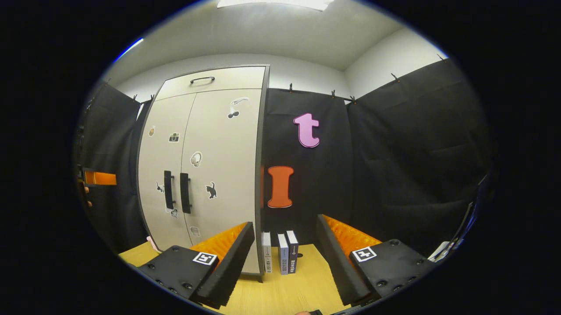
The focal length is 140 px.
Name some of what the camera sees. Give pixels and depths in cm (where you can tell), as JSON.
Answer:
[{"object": "booth wall", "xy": [416, 166]}, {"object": "books", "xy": [283, 259], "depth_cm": 51.2}, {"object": "worktop", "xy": [280, 293]}]

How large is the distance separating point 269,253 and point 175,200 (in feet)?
1.600

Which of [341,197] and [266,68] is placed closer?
[266,68]

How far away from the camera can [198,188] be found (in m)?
0.383

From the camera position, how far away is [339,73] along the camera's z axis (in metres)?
1.517

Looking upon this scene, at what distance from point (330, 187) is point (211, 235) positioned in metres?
0.807

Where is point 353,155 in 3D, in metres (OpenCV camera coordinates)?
(0.562, -0.051, 0.976)

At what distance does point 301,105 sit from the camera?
1.007 metres

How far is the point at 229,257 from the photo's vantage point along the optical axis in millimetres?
71

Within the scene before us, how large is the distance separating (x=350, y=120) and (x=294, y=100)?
1.660 ft

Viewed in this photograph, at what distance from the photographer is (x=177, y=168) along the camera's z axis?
0.380 metres

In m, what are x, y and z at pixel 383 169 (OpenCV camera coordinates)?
(0.678, 0.065, 0.747)

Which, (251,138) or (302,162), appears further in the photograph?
(302,162)

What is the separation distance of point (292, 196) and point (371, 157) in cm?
64.4

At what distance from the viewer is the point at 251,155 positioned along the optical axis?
42.1 cm

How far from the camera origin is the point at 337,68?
1.594m

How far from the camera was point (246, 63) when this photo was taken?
136.1 centimetres

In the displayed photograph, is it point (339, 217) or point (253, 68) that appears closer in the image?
point (253, 68)
